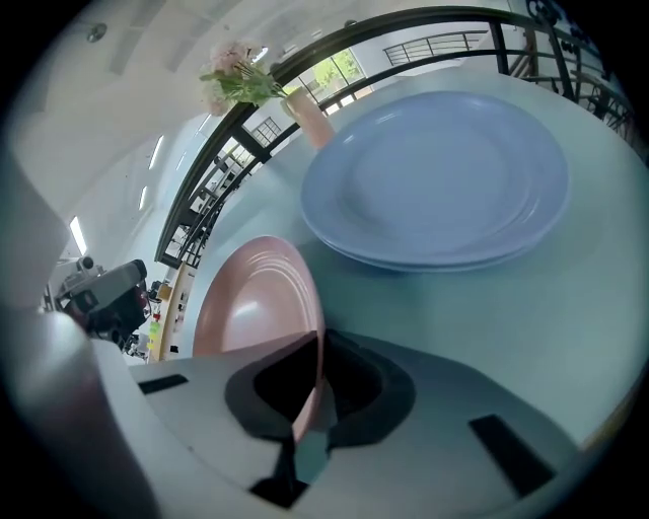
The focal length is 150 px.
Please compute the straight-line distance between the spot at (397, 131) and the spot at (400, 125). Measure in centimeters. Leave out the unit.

1.2

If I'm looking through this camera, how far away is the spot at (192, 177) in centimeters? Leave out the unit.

60.7

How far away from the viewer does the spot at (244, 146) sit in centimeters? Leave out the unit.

56.4

